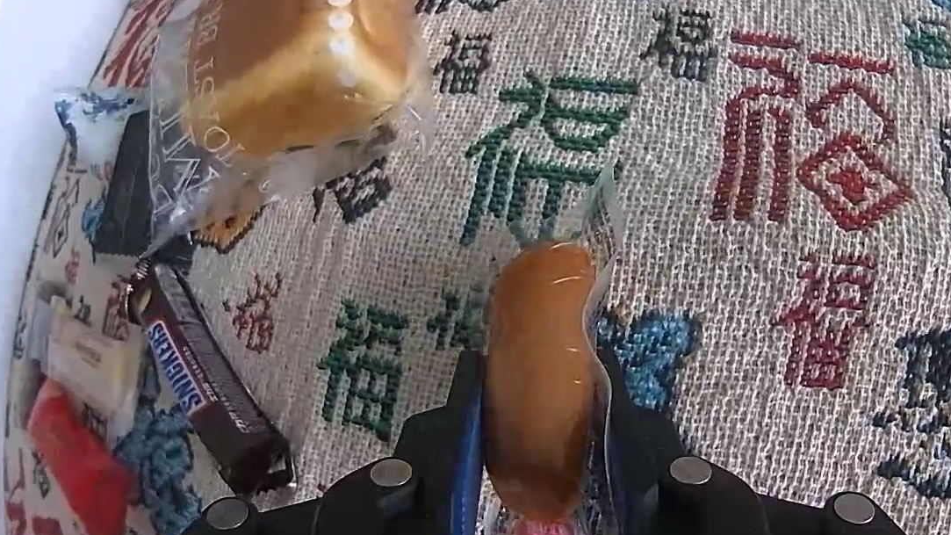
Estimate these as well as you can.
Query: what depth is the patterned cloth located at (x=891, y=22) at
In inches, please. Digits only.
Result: 4.8
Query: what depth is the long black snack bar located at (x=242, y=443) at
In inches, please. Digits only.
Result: 5.2
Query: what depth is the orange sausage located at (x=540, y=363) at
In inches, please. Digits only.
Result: 3.8
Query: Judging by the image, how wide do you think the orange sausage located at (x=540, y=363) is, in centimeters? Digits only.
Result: 2.0
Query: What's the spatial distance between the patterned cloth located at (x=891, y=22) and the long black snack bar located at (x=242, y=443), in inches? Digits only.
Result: 8.8
